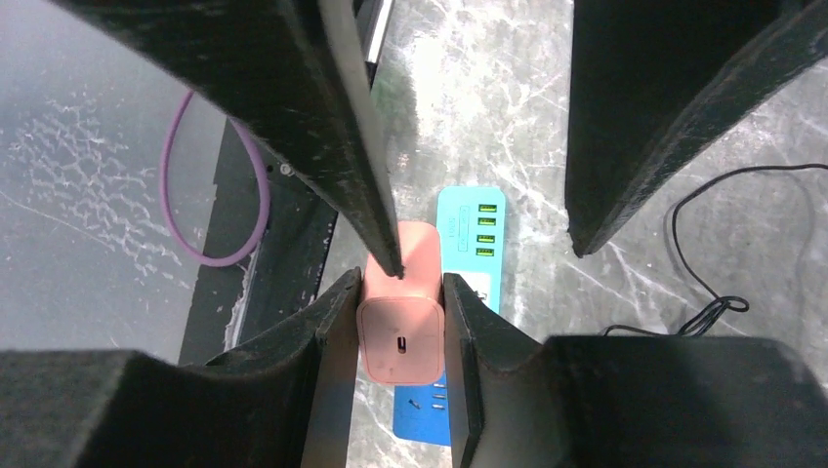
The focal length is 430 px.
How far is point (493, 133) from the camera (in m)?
0.331
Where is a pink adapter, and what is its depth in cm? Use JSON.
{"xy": [400, 317], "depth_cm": 12.9}
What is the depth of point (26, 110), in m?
0.446
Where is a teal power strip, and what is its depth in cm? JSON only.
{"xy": [470, 205], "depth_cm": 30.5}
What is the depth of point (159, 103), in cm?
40.3
